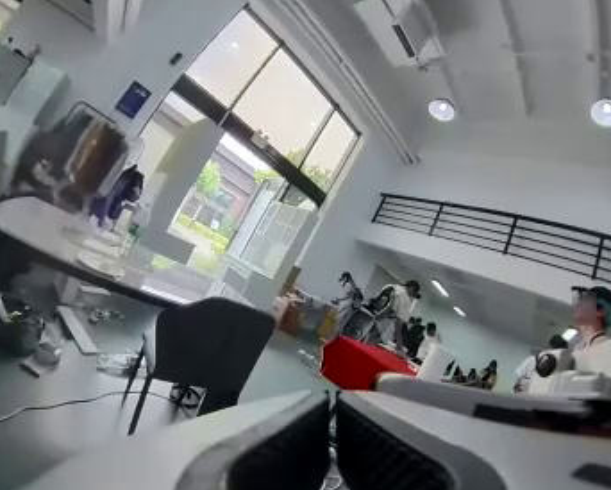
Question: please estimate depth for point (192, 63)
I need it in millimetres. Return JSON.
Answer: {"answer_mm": 3279}

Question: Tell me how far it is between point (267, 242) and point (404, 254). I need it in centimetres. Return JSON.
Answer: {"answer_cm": 263.0}

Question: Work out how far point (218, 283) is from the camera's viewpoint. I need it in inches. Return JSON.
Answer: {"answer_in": 56.5}

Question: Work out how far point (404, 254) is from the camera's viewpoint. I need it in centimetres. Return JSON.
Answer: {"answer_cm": 489.5}

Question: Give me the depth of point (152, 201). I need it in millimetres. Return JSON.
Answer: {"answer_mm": 2290}

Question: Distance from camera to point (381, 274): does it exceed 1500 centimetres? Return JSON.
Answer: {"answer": false}

